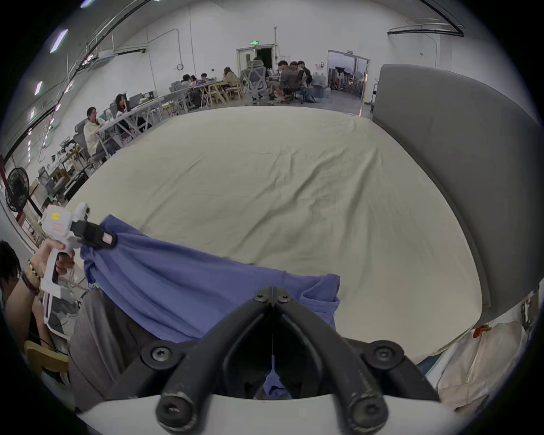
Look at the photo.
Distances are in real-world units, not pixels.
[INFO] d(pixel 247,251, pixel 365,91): 7620 mm
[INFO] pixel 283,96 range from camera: 3379 mm
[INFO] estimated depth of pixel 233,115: 939 mm
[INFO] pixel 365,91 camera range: 4416 mm
